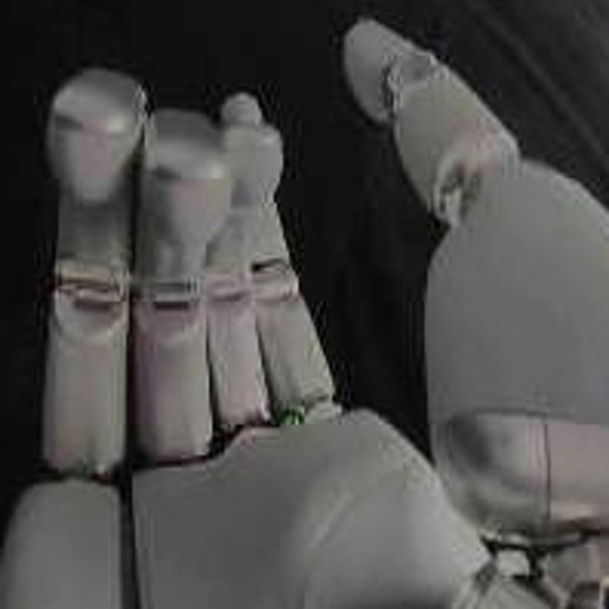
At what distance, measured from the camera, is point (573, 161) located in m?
0.978

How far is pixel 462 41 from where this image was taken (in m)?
0.808

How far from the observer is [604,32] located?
1200 mm

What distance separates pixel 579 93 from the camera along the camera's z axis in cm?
104.0
